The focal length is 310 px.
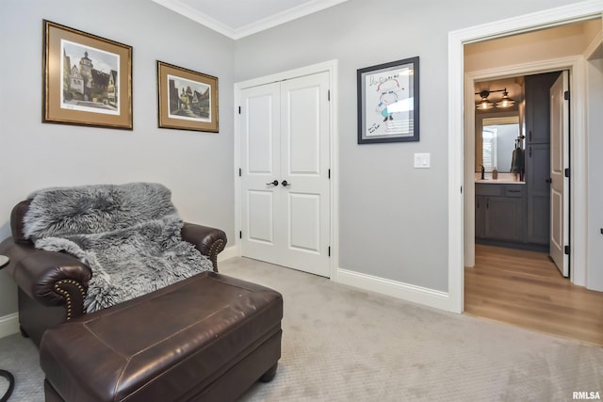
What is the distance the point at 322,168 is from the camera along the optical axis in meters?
3.00

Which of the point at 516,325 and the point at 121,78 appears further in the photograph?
the point at 121,78

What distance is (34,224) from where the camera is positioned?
1.86 meters

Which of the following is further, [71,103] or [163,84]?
[163,84]

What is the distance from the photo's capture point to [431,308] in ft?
7.86

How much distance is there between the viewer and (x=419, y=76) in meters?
2.40

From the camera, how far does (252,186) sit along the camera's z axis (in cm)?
358

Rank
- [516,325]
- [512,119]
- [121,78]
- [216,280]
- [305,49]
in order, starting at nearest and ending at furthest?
1. [216,280]
2. [516,325]
3. [121,78]
4. [305,49]
5. [512,119]

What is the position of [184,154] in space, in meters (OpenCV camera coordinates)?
(-1.19, -0.47, 3.12)

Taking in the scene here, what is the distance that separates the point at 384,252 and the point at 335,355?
112 cm

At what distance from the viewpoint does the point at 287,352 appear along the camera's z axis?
5.94 ft

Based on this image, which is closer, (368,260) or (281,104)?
(368,260)

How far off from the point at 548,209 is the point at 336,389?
3982 millimetres

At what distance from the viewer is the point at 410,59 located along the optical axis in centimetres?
243

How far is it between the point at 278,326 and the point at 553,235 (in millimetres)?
3613

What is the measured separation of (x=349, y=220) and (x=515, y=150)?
11.8ft

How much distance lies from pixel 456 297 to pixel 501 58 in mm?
2400

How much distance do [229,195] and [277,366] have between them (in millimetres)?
2312

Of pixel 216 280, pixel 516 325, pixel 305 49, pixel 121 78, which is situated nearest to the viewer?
pixel 216 280

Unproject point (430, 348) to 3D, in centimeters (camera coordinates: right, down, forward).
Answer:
(77, 88, 184)

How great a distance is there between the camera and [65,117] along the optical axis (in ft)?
7.48

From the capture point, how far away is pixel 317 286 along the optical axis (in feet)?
9.28

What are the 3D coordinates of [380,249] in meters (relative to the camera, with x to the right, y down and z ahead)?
(0.68, 0.43, 2.68)
